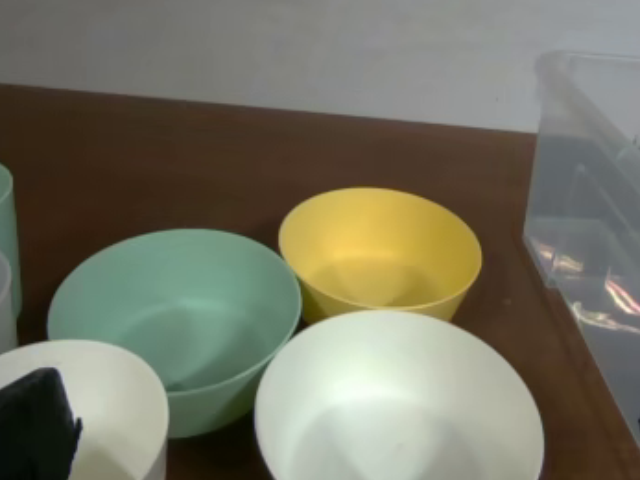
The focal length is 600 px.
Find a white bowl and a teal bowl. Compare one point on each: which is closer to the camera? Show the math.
White bowl: pixel (402, 427), depth ~ 28.8 cm
Teal bowl: pixel (185, 296), depth ~ 34.8 cm
Depths: 28.8 < 34.8
Closer to the camera: white bowl
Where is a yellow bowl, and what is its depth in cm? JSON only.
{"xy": [382, 252], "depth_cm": 40.9}
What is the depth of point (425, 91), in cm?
61.2
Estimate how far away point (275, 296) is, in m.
0.318
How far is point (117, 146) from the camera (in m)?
0.522
